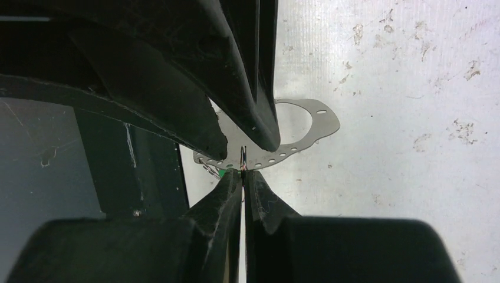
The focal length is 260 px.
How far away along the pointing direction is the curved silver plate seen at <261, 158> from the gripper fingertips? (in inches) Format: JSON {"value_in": 4.5}
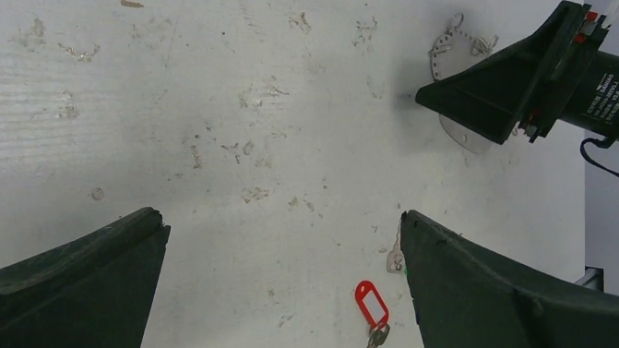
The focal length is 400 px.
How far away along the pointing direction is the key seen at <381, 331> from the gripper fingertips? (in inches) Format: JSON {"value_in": 1.4}
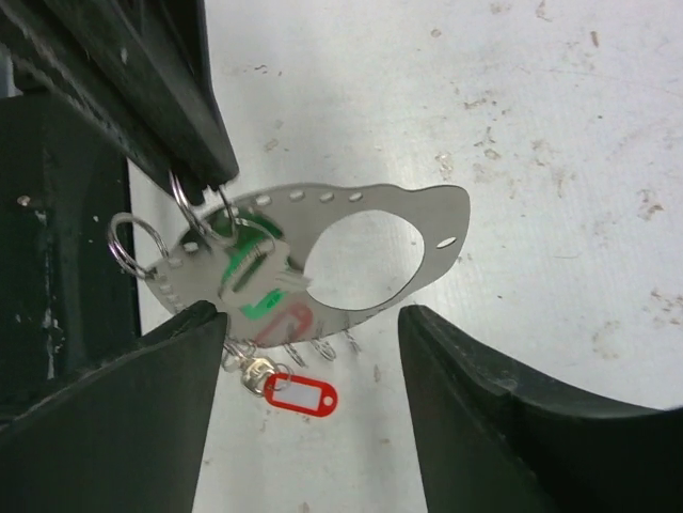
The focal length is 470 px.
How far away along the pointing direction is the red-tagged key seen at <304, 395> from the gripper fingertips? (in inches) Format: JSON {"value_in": 1.7}
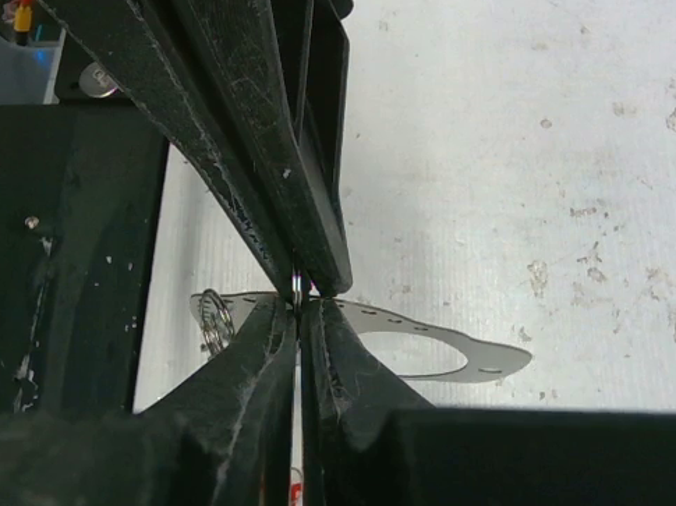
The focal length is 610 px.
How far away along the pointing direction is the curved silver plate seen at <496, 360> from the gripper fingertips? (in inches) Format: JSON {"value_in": 3.1}
